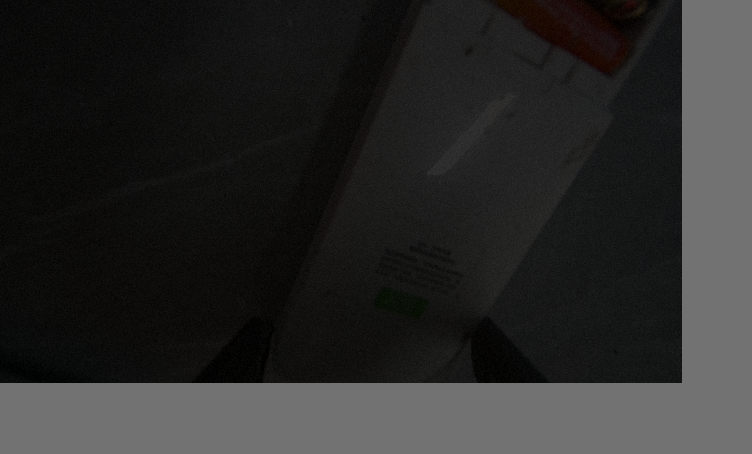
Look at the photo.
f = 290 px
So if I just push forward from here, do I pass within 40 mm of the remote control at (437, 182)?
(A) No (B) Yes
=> (A)
